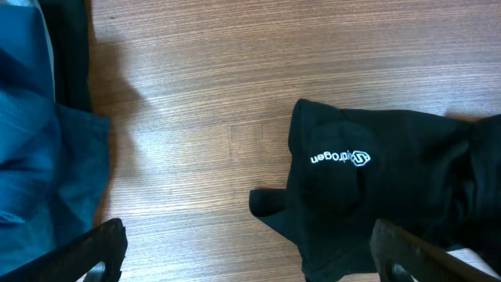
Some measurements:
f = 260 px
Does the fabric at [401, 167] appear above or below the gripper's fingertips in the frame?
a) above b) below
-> a
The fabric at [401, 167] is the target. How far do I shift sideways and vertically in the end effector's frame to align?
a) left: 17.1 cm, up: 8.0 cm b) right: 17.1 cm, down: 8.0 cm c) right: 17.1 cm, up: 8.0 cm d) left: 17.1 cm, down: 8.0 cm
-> b
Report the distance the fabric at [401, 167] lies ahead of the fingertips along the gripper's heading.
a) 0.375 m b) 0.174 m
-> b
